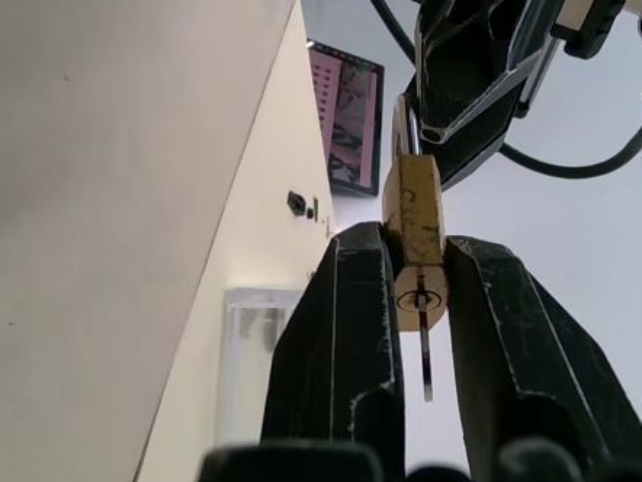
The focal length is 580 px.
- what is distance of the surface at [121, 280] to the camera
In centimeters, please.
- 27 cm
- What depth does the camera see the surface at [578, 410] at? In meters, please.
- 0.06 m
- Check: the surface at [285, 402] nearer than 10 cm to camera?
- yes
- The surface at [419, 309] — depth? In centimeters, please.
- 10 cm
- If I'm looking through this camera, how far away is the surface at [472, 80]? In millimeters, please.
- 109 mm
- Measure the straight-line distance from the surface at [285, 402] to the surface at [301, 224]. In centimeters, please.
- 57 cm
